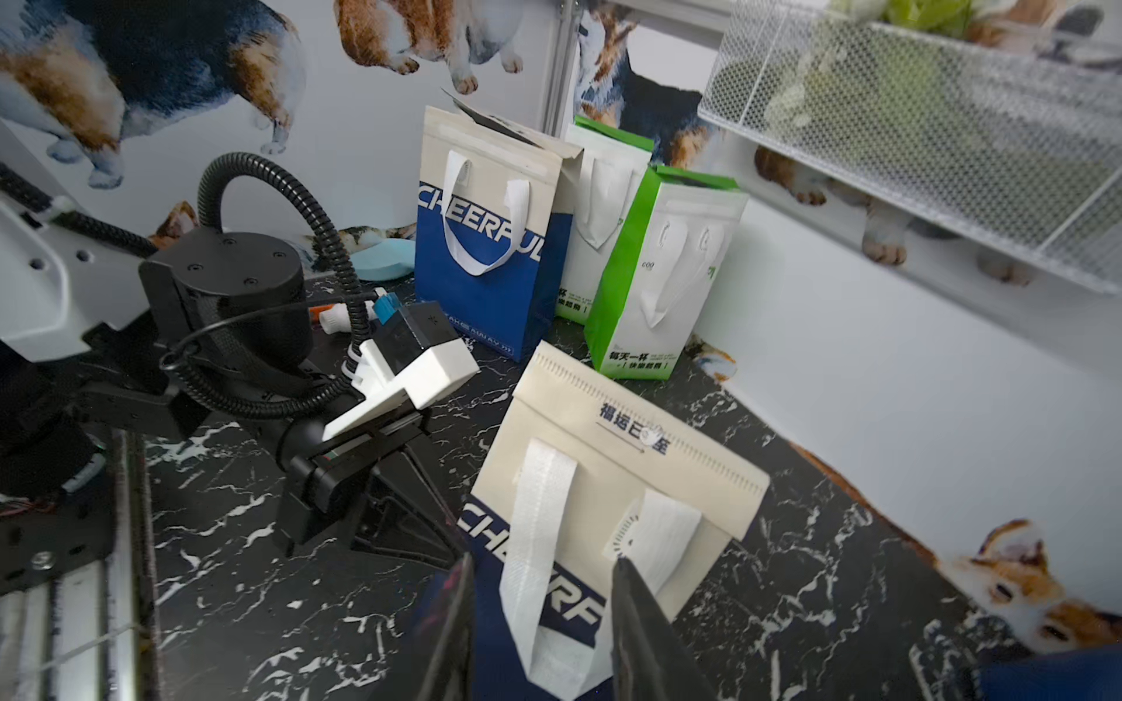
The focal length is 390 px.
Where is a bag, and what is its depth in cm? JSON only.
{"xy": [684, 217], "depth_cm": 44.8}
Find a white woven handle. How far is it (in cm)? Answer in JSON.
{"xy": [516, 200], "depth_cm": 44.4}
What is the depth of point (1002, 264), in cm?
39.2
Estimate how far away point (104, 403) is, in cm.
21.5
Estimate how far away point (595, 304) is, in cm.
59.0
